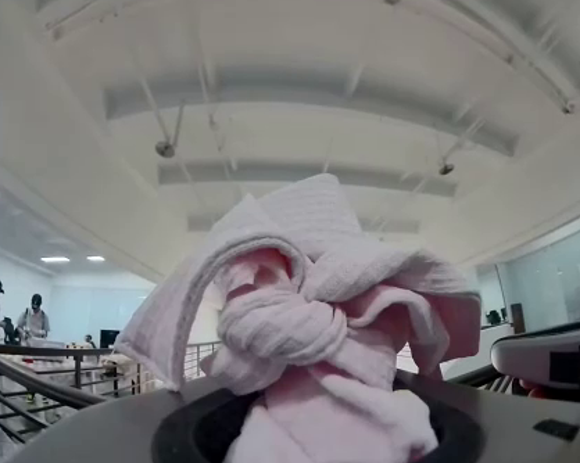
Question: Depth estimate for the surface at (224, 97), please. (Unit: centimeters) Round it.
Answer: 211 cm

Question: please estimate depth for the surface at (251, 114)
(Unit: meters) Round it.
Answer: 2.59 m

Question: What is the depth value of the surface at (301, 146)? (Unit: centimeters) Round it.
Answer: 309 cm

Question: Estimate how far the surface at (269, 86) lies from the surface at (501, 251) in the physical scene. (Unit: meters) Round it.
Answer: 4.40 m

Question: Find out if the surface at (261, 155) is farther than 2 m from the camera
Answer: yes

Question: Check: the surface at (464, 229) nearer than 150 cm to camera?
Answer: no

